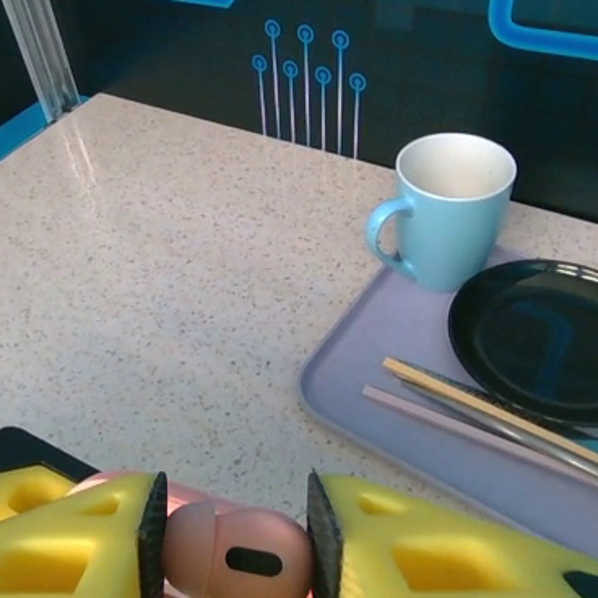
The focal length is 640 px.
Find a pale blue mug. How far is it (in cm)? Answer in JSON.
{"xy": [454, 207], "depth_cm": 43.2}
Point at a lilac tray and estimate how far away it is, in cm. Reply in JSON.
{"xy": [356, 361], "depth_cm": 46.8}
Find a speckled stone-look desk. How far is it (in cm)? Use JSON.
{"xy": [161, 247], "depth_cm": 59.5}
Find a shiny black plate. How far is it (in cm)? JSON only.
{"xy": [567, 337], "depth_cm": 44.6}
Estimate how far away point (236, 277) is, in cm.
55.5
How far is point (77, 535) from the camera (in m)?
0.071
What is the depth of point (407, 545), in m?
0.069
